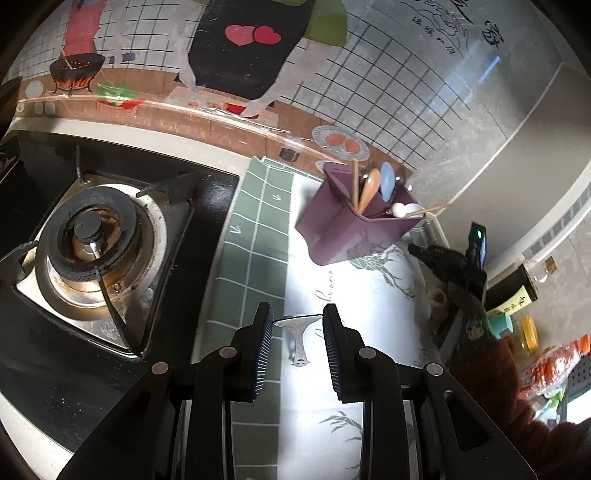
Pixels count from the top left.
- So how far is the blue spoon near (387, 181) from the white spoon near (403, 209)? Roughly is fine.
- 7cm
- Check: the purple holder near (344, 231) nearer than 11cm to camera?
- No
- What is the true 3D distance from the point at (393, 356) to the wooden spoon near (369, 188)? Roughly is fine.
- 24cm
- Depth of the point at (393, 356) from the viewer? Roughly is fine.
- 27cm
- camera to the mat near (332, 288) distance pls
Roughly is fine.
- 30cm
